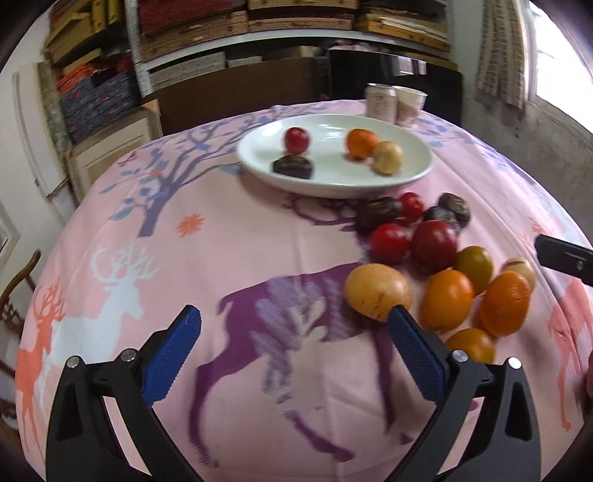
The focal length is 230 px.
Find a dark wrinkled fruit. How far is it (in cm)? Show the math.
Pixel: (295, 166)
Endpoints: (274, 162), (313, 169)
Apparent size = √((313 − 274)² + (169 − 162)²) = 40 px
Physical size ≈ 4.3 cm
Depth = focal length × physical size / apparent size = 230 × 4.3 / 40 = 24.7 cm
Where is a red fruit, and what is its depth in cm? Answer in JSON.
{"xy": [390, 243], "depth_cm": 15.6}
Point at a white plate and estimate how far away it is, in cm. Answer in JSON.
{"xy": [328, 174], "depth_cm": 25.8}
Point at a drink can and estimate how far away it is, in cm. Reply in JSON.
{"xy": [381, 102], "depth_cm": 36.2}
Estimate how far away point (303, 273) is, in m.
0.172
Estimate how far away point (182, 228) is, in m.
0.221
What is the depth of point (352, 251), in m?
0.182
